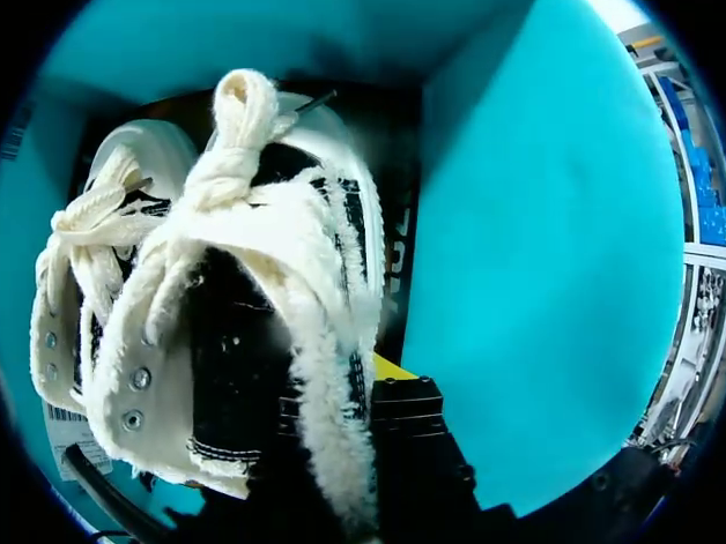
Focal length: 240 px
Q: how far is the spot at x=410, y=222 from the spot at x=488, y=80 in real life
[millimetres] Reply in plain English.
A: The estimated distance from the spot at x=410, y=222 to the spot at x=488, y=80 is 94 millimetres.
Q: how far is the spot at x=456, y=354 from the spot at x=489, y=210 in real life
[millimetres] Reply in plain English.
A: The estimated distance from the spot at x=456, y=354 to the spot at x=489, y=210 is 63 millimetres.
Q: how far is the spot at x=446, y=166 from the spot at x=438, y=248 in real life
[millimetres] Reply in plain English.
A: The estimated distance from the spot at x=446, y=166 to the spot at x=438, y=248 is 42 millimetres.
Q: Depth reading at the spot at x=456, y=354? [millimetres] Reply in plain English.
A: Seen from the camera, the spot at x=456, y=354 lies at a depth of 99 millimetres.
Q: Roughly how much farther back than the spot at x=488, y=80 is the spot at x=446, y=166? [millimetres] Reply in plain English.
A: The extra depth of the spot at x=446, y=166 over the spot at x=488, y=80 is 38 millimetres.
Q: the spot at x=438, y=248 vs the spot at x=558, y=337, which is further away
Reply in plain English.
A: Of the spot at x=438, y=248 and the spot at x=558, y=337, the one farther from the camera is the spot at x=438, y=248.
